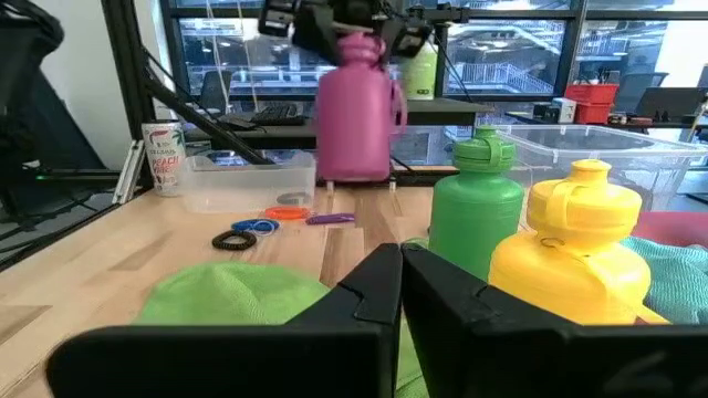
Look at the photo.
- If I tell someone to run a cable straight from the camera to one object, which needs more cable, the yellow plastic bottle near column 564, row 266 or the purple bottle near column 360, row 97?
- the purple bottle
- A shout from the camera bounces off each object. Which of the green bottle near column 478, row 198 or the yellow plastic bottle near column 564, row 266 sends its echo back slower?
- the green bottle
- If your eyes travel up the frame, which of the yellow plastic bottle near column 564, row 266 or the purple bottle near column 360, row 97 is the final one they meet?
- the purple bottle
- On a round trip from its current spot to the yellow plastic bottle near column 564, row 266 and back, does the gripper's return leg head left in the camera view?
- yes
